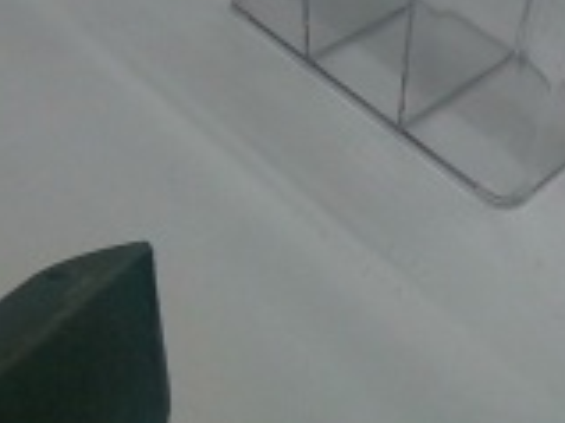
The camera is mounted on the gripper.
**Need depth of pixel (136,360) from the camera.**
Roughly 0.088 metres.

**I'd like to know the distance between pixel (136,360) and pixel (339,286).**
Roughly 0.112 metres.

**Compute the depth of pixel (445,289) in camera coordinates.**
Roughly 0.193 metres.

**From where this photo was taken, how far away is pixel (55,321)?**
Roughly 0.076 metres.

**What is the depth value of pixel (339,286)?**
Roughly 0.196 metres.

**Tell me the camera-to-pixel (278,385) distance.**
Roughly 0.179 metres.

